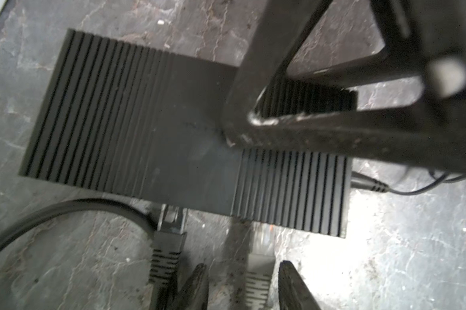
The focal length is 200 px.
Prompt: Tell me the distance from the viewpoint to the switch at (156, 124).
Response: The camera is 9.1 centimeters from the switch at (156, 124).

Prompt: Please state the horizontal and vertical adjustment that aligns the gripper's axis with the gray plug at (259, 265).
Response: Correction is 0.9 centimeters right and 0.4 centimeters up.

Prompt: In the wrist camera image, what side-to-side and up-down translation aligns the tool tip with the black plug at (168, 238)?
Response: 3.4 centimeters left and 1.6 centimeters up.

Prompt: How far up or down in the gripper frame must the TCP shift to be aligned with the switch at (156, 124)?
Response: Shift 6.2 centimeters up to line up.

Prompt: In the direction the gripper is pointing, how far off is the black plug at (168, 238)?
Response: About 0.8 centimeters, forward only.

